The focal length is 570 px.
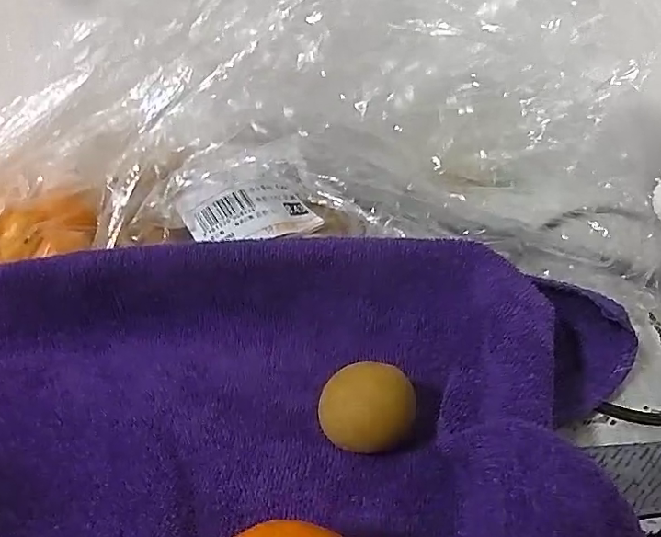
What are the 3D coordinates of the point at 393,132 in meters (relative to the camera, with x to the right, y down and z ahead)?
(0.029, -0.064, 0.259)

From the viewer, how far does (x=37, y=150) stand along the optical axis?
28.6 cm

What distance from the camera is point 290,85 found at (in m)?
0.260

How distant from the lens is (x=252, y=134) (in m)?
0.253

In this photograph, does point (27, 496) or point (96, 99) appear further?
point (96, 99)

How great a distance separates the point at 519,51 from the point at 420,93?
53 millimetres

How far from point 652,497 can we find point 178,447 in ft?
0.472

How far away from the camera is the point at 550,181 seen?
25.5cm

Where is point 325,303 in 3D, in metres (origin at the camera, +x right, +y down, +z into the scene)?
(-0.002, 0.012, 0.191)

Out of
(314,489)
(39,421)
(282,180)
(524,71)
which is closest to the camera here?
(314,489)

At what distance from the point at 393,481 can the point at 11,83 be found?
29.1 cm

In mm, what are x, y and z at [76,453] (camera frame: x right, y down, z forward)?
(-83, 57, 164)

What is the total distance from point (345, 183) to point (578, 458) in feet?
0.464

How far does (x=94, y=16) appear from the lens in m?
0.272

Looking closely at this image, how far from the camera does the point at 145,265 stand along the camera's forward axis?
0.203m

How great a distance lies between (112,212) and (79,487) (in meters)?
0.139

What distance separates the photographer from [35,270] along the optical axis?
210 millimetres

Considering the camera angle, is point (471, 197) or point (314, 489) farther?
point (471, 197)

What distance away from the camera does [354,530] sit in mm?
136

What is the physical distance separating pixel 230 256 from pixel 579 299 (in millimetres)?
120

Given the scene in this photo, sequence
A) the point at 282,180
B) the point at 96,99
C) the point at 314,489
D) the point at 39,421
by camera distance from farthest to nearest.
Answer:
the point at 96,99 → the point at 282,180 → the point at 39,421 → the point at 314,489

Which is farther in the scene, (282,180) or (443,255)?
(282,180)

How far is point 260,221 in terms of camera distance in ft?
0.740
